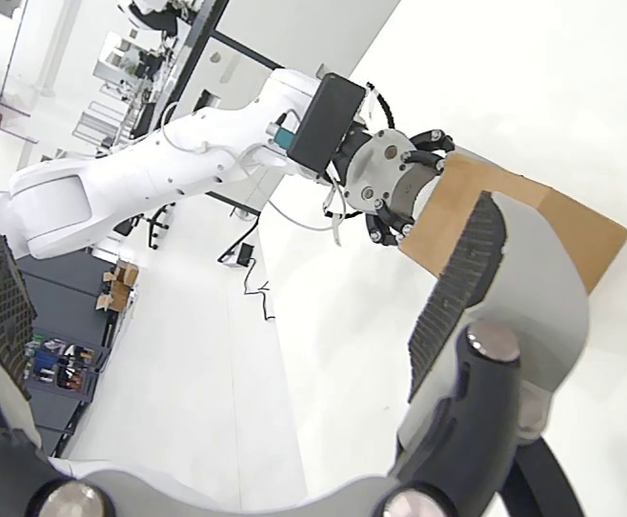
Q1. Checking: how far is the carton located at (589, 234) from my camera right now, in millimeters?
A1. Estimated at 292 millimeters.

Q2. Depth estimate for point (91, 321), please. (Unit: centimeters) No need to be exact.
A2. 455 centimeters or so.

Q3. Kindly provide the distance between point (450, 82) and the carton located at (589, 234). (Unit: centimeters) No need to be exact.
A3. Around 28 centimeters, point to point.

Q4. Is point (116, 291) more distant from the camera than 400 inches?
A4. No

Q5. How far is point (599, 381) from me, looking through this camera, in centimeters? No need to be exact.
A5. Around 29 centimeters.

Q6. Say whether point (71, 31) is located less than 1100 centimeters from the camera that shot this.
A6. Yes

